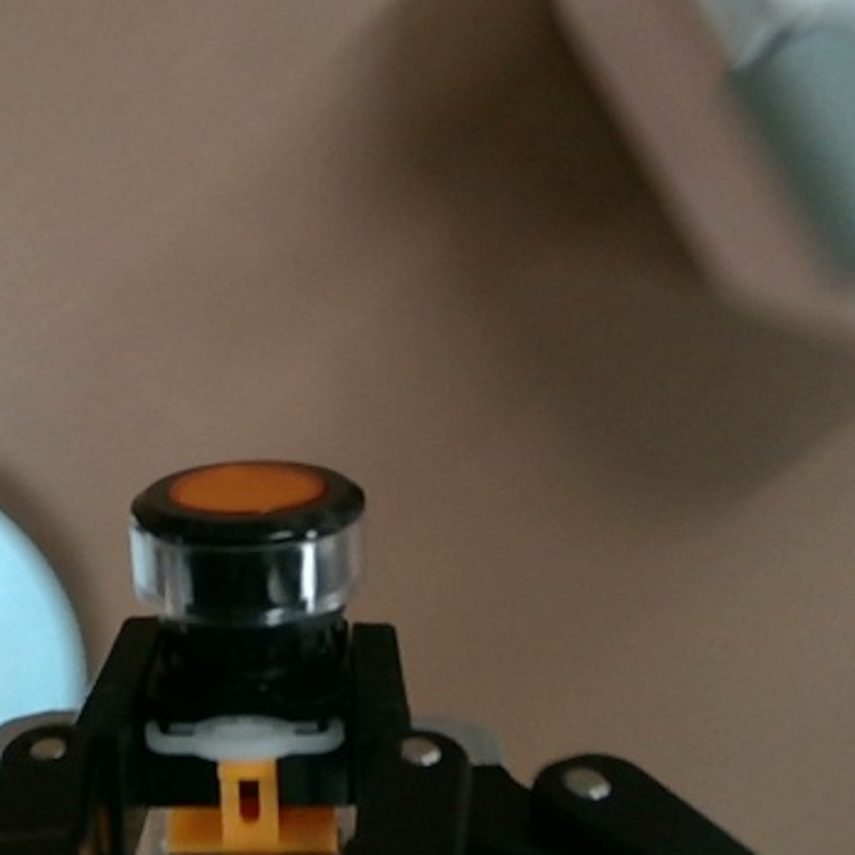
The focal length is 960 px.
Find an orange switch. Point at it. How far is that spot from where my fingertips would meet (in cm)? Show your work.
Where the fingertips would meet: at (255, 709), depth ≈ 16.4 cm
Orange switch: at (250, 548), depth ≈ 12.5 cm
Ahead = object depth - fingertip depth = 12.5 - 16.4 = -3.9 cm
Right of the fingertips ≈ 0.2 cm
Down from the fingertips ≈ -3.6 cm
Total distance = √(ahead² + right² + down²) = √((-3.9)² + 0.2² + (-3.6)²) = 5.3 cm
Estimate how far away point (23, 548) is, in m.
0.352
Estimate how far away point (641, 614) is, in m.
0.402
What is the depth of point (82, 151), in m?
0.342
